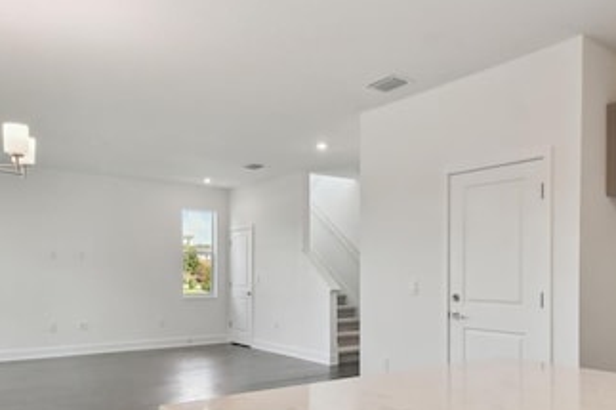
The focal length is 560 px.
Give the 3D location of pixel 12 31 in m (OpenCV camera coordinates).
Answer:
(-1.77, -1.02, 3.68)

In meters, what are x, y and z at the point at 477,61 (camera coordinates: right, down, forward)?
(1.19, -0.97, 3.96)

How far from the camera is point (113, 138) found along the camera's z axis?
656 cm

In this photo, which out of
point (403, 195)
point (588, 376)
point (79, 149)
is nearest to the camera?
point (588, 376)

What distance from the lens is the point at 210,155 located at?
7333 mm

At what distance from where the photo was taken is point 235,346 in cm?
924

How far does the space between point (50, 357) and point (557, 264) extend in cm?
721

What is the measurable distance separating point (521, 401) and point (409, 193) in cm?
324

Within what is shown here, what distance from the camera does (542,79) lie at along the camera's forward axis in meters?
3.72

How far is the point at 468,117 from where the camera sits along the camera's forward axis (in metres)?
4.24

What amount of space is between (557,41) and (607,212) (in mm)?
1144

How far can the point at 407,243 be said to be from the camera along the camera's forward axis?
4.70 meters

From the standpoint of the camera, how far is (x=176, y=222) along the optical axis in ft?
31.2

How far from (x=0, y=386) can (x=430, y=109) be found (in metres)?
5.39

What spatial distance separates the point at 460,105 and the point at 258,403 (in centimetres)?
332

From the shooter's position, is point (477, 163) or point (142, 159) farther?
point (142, 159)

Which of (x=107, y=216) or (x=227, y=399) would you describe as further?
(x=107, y=216)

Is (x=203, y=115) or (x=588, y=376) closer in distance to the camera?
(x=588, y=376)

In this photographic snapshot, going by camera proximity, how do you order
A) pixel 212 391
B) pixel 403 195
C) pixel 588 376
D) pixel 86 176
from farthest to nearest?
pixel 86 176 > pixel 212 391 > pixel 403 195 > pixel 588 376

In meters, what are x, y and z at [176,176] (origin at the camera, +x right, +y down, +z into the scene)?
(-2.01, -0.39, 8.98)

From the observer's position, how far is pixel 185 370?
6.98m

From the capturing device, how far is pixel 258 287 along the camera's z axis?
9.10 meters

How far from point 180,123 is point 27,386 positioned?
3.35 meters
